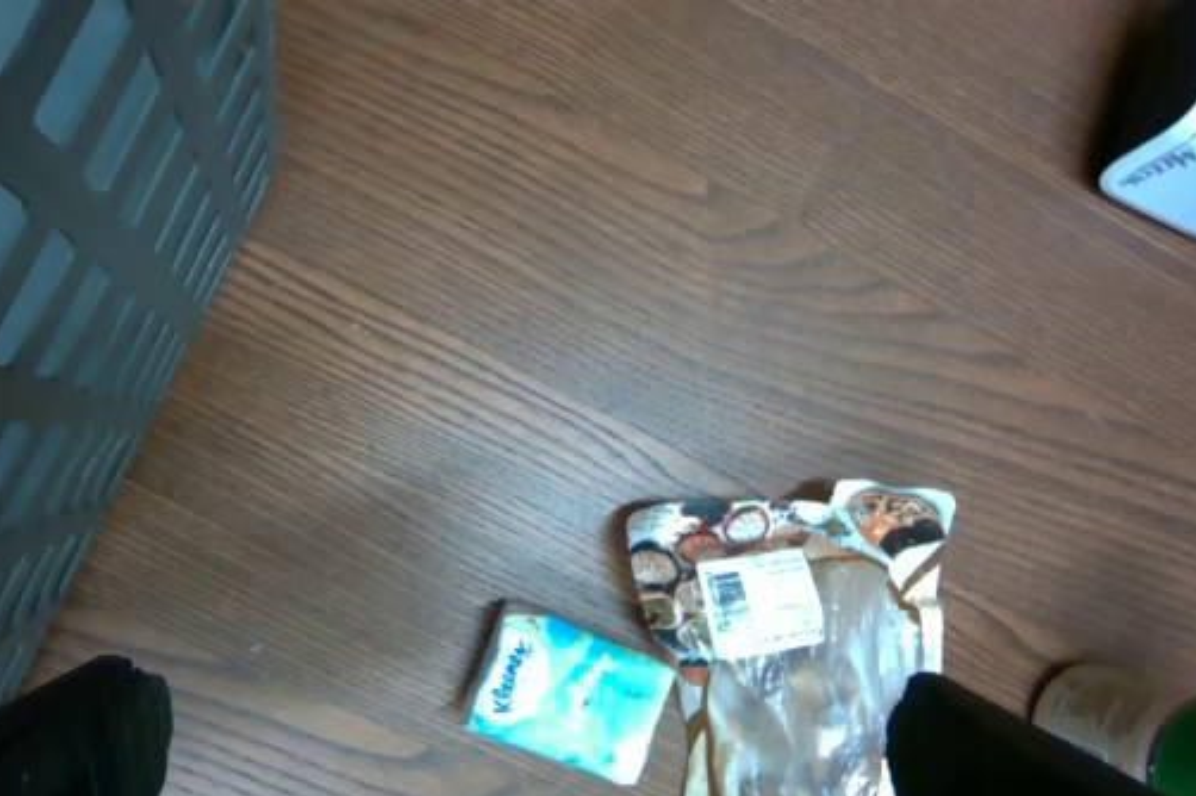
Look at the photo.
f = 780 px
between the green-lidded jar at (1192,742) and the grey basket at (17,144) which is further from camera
the green-lidded jar
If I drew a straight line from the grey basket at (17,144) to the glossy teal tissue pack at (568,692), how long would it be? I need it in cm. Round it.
26 cm
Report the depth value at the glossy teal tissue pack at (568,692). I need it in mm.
309 mm
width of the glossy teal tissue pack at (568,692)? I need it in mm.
52 mm
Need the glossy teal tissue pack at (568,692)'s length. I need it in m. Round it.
0.08 m
